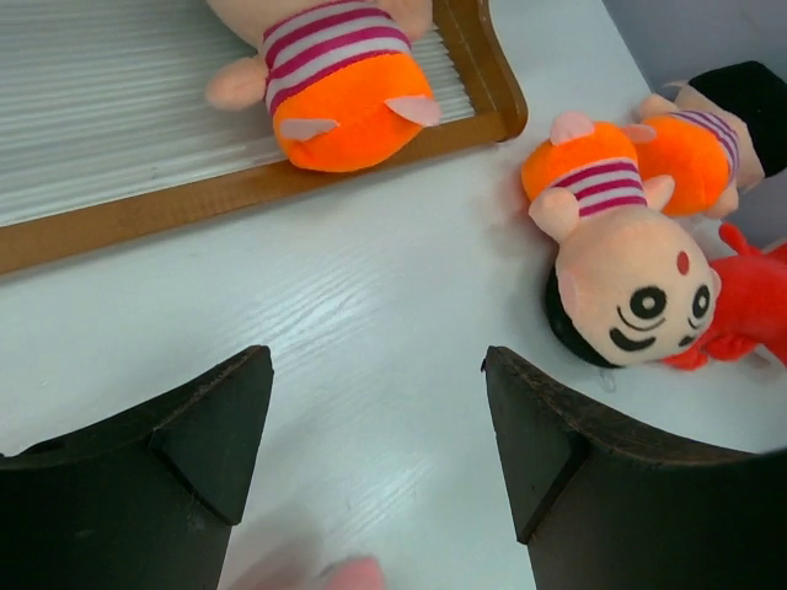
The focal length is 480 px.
The Euclidean distance from the gripper fingertips to the orange-footed doll at (x=342, y=86) is 13.6 centimeters.
With respect to the gripper tips, the lateral displacement of the red shark is 28.6 centimeters to the right.
Along where the gripper points, the separation between its tips and the red shark is 14.4 centimeters.
